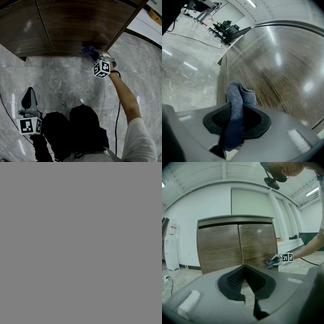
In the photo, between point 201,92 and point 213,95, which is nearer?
point 201,92

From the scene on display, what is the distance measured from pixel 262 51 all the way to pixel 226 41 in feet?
9.104

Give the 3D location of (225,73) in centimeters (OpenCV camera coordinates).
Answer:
(-9.7, -4.2, 25.5)

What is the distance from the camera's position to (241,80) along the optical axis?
6.02 inches

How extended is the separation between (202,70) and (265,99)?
491 mm

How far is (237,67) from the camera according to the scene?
0.659 ft

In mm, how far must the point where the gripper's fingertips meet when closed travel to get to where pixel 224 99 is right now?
78

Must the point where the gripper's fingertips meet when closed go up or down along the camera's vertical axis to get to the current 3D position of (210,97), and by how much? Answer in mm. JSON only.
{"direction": "down", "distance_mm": 74}

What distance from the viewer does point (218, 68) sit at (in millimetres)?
543

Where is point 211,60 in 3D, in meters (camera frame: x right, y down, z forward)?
(-0.409, -0.274, 0.510)

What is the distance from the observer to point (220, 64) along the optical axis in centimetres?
60.6

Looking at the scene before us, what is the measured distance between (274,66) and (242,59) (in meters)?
0.146

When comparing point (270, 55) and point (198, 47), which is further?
point (198, 47)

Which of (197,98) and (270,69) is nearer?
(270,69)

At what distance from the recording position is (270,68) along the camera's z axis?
10.9 centimetres

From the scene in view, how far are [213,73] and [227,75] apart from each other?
31.2cm

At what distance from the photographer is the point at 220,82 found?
252mm

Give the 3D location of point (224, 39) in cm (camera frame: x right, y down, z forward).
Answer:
(-85.9, -207.4, 179.2)

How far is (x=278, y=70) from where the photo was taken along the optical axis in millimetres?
95

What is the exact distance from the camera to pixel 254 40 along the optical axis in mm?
223

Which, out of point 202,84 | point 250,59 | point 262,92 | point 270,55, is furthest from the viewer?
point 202,84

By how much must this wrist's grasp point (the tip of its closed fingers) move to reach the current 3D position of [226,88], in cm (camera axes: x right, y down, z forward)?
(-5.1, -1.7, 8.1)

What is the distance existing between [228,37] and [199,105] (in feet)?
8.356

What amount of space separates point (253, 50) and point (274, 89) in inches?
7.18

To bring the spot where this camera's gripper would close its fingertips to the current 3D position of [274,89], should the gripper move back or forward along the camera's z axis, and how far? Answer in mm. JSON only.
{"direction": "back", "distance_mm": 21}

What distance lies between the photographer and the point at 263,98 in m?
0.091

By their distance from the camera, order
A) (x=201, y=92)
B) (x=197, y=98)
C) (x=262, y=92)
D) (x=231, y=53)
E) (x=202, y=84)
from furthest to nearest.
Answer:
1. (x=231, y=53)
2. (x=202, y=84)
3. (x=201, y=92)
4. (x=197, y=98)
5. (x=262, y=92)
